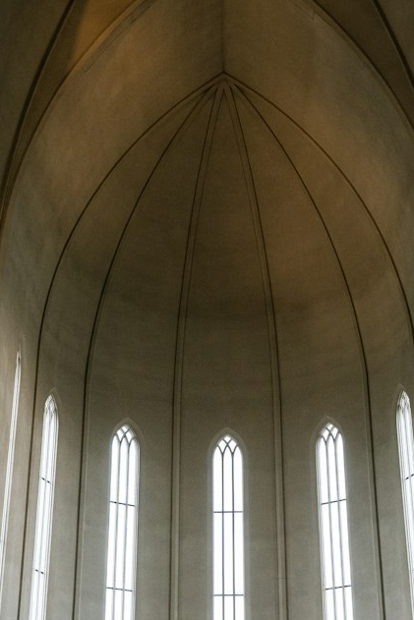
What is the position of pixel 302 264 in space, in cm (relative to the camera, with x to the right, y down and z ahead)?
(217, -103, 2403)

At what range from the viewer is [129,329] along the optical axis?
23.6 meters

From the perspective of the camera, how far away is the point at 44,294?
2122 centimetres

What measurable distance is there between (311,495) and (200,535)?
2.55 metres

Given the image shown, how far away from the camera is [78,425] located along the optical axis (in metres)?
22.3

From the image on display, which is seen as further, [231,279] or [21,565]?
[231,279]

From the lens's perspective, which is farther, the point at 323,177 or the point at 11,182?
the point at 323,177

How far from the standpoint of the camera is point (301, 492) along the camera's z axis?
75.4 feet

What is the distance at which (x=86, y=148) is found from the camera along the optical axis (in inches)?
811

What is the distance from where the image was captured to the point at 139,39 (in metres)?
19.8

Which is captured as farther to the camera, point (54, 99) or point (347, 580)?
point (347, 580)

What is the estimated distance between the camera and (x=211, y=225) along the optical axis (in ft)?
79.3

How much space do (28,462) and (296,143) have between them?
891 centimetres

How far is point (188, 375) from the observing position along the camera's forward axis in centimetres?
2398

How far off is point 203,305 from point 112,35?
7561 millimetres

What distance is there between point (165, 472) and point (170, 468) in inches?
5.4

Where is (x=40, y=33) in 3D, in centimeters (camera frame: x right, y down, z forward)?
(-275, -457, 1746)

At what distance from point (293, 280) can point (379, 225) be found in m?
3.12

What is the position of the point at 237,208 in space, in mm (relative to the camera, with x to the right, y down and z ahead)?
(696, -2314, 24089)

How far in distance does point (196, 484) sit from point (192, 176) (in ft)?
22.5

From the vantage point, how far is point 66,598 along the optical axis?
68.2ft
